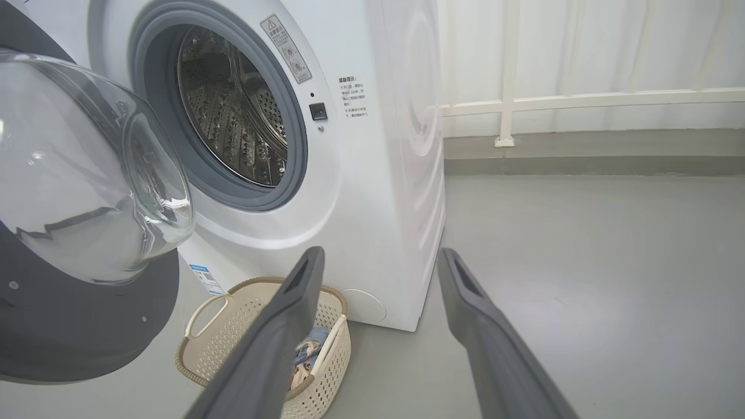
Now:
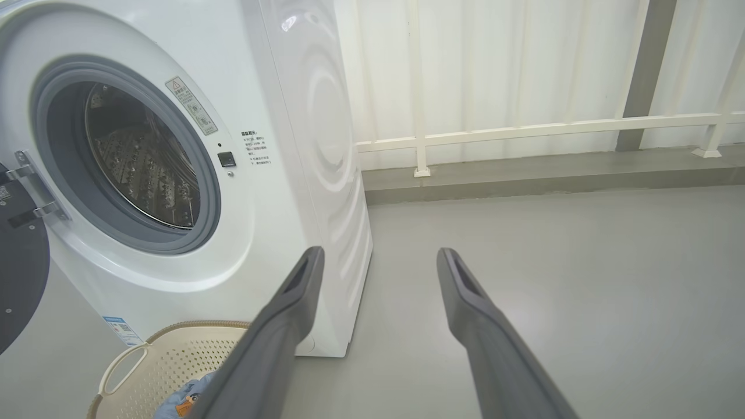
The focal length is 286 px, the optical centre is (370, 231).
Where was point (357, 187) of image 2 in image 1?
[438, 153]
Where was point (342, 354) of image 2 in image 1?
[413, 328]
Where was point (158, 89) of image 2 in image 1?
[252, 31]
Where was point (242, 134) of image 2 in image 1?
[339, 80]
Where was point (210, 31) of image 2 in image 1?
out of view
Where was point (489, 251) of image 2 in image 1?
[583, 236]
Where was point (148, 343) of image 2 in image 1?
[229, 294]
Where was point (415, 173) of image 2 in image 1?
[497, 143]
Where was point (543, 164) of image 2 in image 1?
[655, 139]
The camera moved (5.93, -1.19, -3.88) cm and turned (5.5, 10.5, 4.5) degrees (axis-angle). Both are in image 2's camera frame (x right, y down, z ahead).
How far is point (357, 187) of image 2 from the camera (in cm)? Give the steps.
Same point in image 1: (438, 153)
Lens distortion: small
Corrected for the turn = (438, 153) rotated by (-5.5, -10.5, -4.5) degrees = (379, 181)
Disparity in x = 379 − 357 = 22 px
Pixels from centre = 379 − 370 = 9 px
Depth = (focal length × move right − pixels from centre × move ahead) / disparity = (286 × 5.93 − 9 × (-3.88)) / 22 = (1695.98 − (-34.92)) / 22 = 1730.9 / 22 = 78.7 cm
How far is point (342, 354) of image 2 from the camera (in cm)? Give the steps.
Same point in image 1: (413, 328)
Lens distortion: small
Corrected for the turn = (413, 328) rotated by (-5.5, -10.5, -4.5) degrees = (370, 356)
Disparity in x = 370 − 342 = 28 px
Pixels from centre = 370 − 370 = 0 px
Depth = (focal length × move right − pixels from centre × move ahead) / disparity = (286 × 5.93 − 0 × (-3.88)) / 28 = (1695.98 − 0) / 28 = 1695.98 / 28 = 60.6 cm
